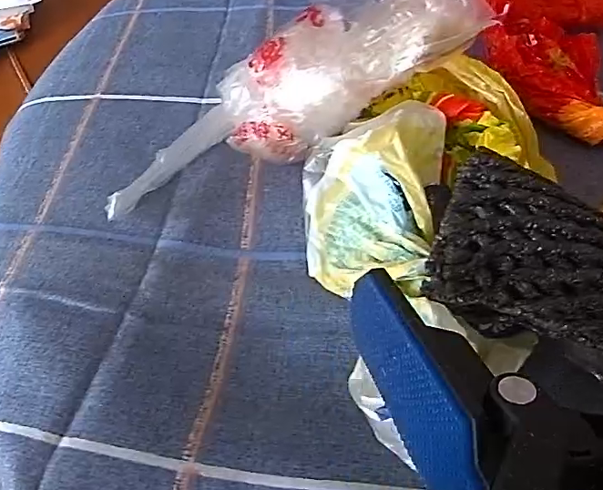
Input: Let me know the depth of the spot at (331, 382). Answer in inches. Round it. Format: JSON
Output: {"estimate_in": 7}
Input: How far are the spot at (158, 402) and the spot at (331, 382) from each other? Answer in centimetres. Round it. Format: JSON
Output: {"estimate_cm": 5}
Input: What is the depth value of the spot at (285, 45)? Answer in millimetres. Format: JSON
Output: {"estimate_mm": 206}
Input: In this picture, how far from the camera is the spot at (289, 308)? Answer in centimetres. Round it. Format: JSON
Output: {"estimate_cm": 20}
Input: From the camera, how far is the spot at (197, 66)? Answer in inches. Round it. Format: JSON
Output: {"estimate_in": 11}
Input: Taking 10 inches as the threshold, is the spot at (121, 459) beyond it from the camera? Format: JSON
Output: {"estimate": false}
